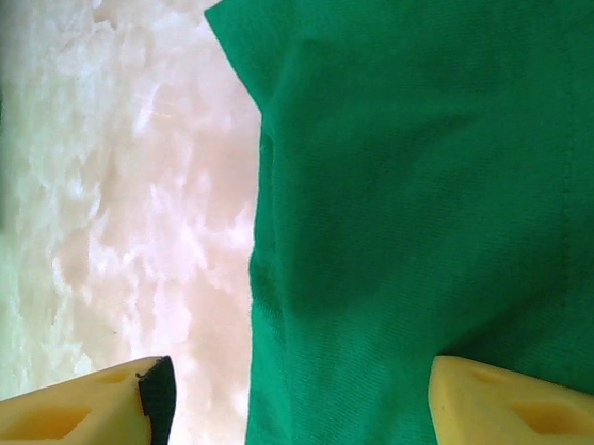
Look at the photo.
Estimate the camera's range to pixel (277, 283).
Pixel (277, 283) sits about 12.5 centimetres away.
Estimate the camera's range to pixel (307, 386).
Pixel (307, 386) sits about 11.5 centimetres away.
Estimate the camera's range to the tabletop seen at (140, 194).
The tabletop seen at (140, 194) sits about 19.9 centimetres away.
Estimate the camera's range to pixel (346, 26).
Pixel (346, 26) sits about 11.6 centimetres away.
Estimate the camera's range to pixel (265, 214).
Pixel (265, 214) sits about 13.6 centimetres away.
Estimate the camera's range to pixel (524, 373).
Pixel (524, 373) sits about 8.5 centimetres away.
